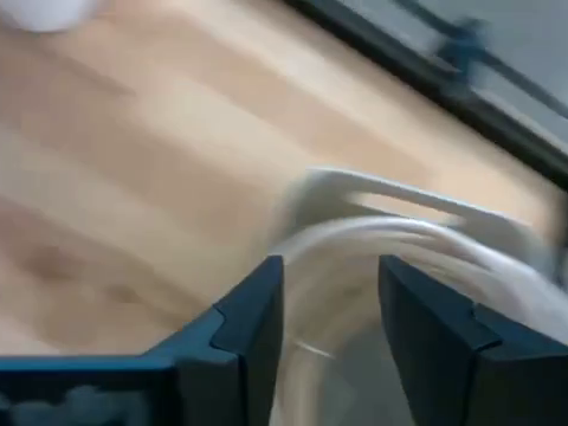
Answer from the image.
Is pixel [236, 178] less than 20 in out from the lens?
Yep.
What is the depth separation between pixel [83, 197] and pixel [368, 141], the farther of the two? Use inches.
2.1
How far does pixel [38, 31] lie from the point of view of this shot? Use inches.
9.4
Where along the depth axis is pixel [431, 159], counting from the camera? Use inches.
11.6
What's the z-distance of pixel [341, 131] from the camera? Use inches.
11.0
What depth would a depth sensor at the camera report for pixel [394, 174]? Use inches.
11.2
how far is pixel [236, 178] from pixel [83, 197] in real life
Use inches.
3.5
